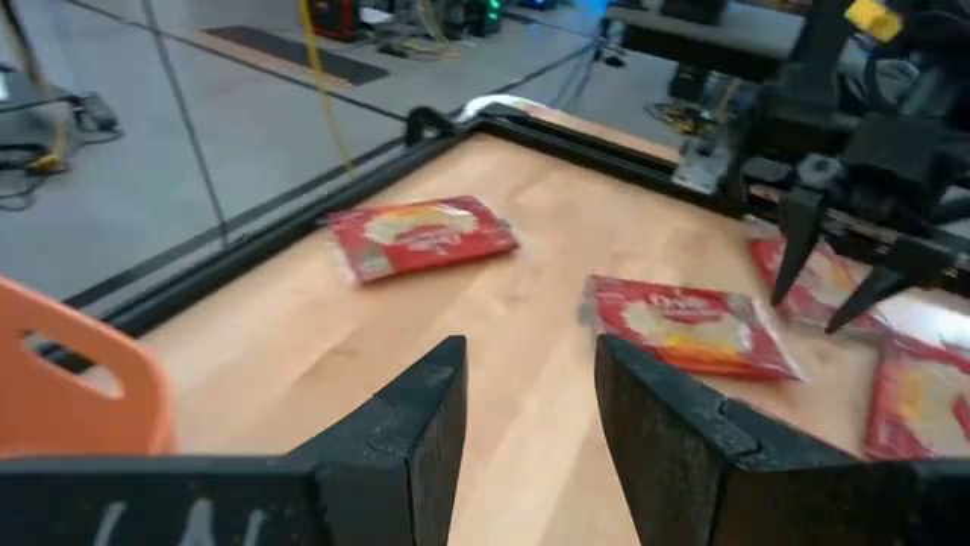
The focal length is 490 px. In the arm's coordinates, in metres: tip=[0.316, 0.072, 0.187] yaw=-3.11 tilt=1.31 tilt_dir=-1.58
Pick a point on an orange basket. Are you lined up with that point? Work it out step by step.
Orange basket: pixel (68, 385)
Spot straight below the gripper: below the image
Error right in the image ≈ -0.188 m
Error up in the image ≈ 0.074 m
Image right, in the arm's axes = (cos(yaw), sin(yaw)) = (cos(-3.11), sin(-3.11)) = (-1.000, -0.032)
Image up, in the arm's axes = (-sin(yaw), cos(yaw)) = (0.032, -1.000)
Move = error right × image right + error up × image up = -0.188 × (-1.000, -0.032) + 0.074 × (0.032, -1.000) = (0.190, -0.068) m
New position = tip + move = (0.316, 0.072) + (0.190, -0.068) = (0.506, 0.004) m
Length of the move = √(0.190² + (-0.068)²) = 0.202 m
Lined up (within 0.02 m)? 0.202 ≥ 0.02, so no
